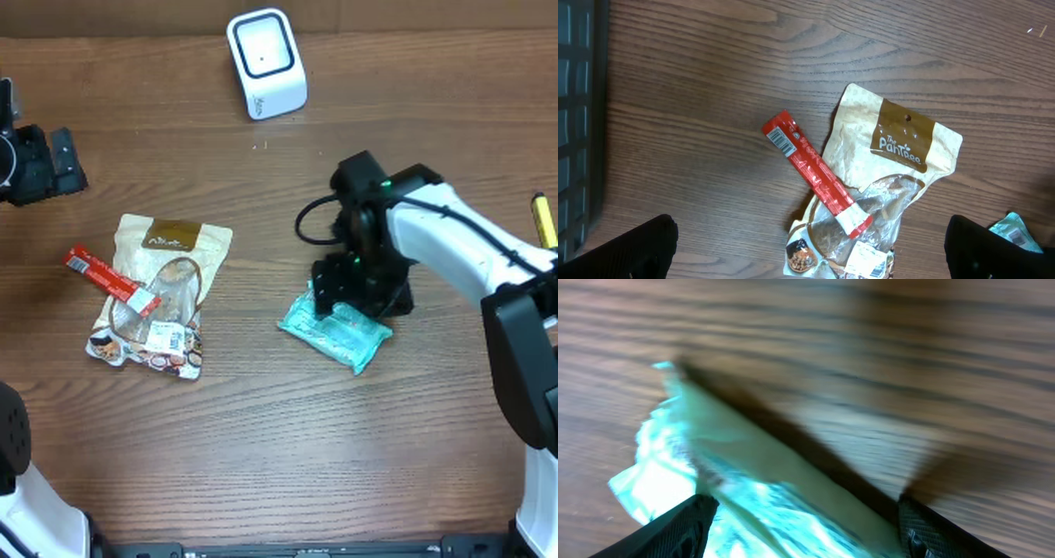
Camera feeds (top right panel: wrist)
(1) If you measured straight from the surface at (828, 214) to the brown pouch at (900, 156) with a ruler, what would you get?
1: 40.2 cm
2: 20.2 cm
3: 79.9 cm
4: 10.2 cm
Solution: 4
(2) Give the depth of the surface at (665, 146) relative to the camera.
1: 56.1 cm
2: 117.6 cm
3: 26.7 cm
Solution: 3
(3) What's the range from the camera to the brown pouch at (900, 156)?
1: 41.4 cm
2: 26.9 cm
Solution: 2
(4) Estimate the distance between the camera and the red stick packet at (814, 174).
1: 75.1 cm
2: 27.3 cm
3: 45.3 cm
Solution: 2
